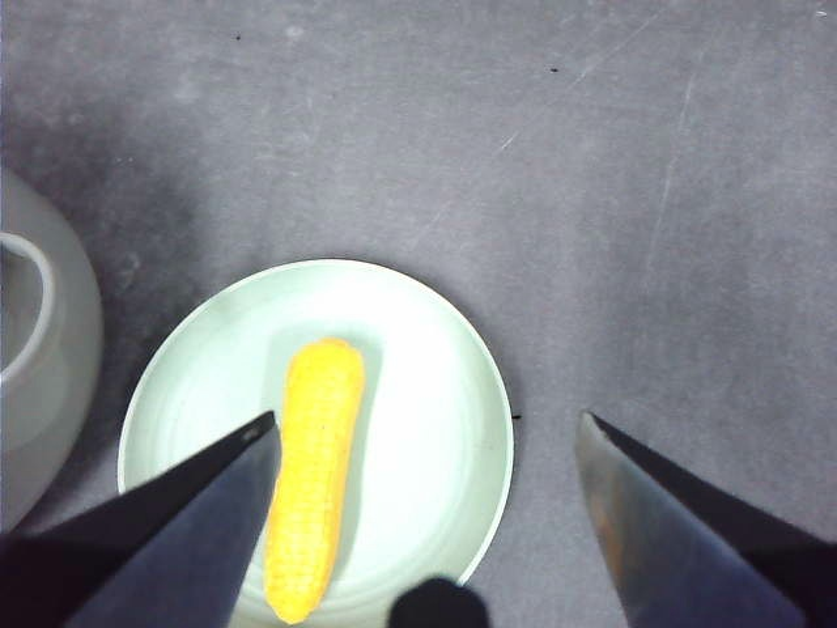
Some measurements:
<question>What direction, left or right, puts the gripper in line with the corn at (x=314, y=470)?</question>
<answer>left</answer>
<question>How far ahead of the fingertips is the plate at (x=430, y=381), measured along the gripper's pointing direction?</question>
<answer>18.0 cm</answer>
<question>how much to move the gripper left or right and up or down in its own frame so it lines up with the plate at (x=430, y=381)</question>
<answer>right by 0.2 cm / down by 8.4 cm</answer>
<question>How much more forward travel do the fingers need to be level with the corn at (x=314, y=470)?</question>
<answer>12.0 cm</answer>
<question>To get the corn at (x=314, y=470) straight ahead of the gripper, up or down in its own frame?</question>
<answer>down</answer>
